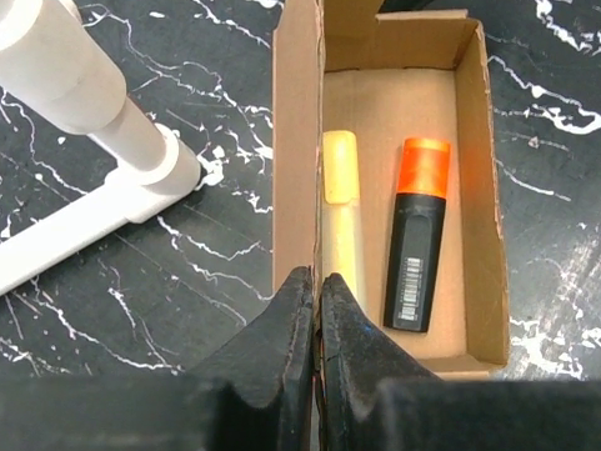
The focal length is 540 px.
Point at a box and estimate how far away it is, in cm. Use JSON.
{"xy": [381, 76], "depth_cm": 32.2}
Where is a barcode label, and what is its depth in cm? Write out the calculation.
Location: (411, 267)
Opposite edges: (407, 320), (413, 257)
Apparent size = sqrt((413 - 407)^2 + (320 - 257)^2) = 63 px
Real size ≈ 3.3 cm
Depth = focal length * real size / apparent size = 540 * 3.3 / 63 = 28.3 cm
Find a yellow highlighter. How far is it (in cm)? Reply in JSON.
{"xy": [341, 205], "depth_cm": 29.5}
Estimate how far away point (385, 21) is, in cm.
28.7
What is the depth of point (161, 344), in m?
0.307
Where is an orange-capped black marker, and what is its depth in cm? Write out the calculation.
Location: (426, 151)
Opposite edges: (406, 330), (427, 139)
Apparent size = sqrt((427 - 406)^2 + (330 - 139)^2) = 192 px
Real size ≈ 10.3 cm
Depth = focal length * real size / apparent size = 540 * 10.3 / 192 = 29.0 cm
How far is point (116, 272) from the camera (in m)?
0.318
